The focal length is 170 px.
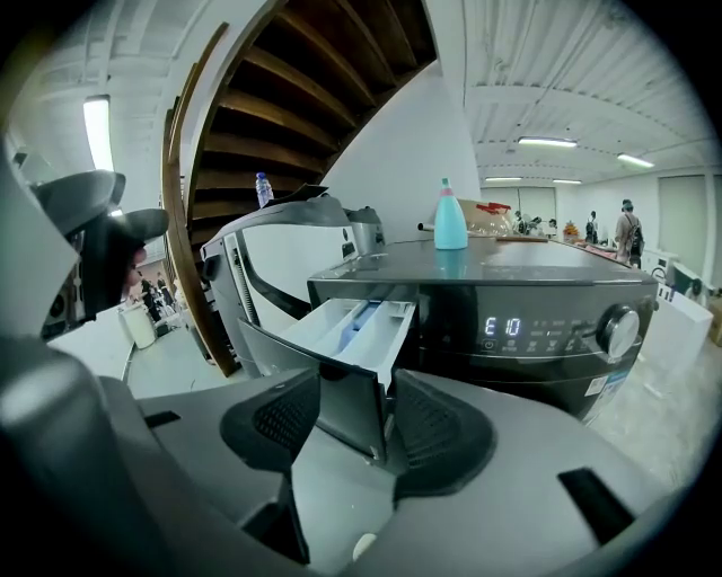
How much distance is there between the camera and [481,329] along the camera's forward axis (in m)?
0.172

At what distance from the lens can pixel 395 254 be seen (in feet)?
1.391

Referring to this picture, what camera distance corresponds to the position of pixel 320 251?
1.846 feet

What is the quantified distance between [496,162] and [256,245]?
16.633 ft

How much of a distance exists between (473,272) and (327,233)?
0.501 m

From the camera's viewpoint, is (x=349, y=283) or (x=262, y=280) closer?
(x=349, y=283)

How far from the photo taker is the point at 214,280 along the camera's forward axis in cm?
62.0

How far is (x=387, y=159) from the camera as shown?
1377 millimetres

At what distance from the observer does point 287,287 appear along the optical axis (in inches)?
21.11

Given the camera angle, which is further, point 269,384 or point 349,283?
point 349,283

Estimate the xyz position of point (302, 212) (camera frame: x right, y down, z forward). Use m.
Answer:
(-0.202, -0.246, 0.537)

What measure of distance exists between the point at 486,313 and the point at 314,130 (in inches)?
67.94

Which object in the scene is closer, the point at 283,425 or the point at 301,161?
the point at 283,425

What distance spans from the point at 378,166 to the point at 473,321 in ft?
5.634

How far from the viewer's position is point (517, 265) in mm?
192

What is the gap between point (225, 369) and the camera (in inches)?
45.34

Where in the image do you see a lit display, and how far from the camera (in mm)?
[503,328], 159 mm

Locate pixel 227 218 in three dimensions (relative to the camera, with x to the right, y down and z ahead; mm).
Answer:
(-1300, -640, 1322)
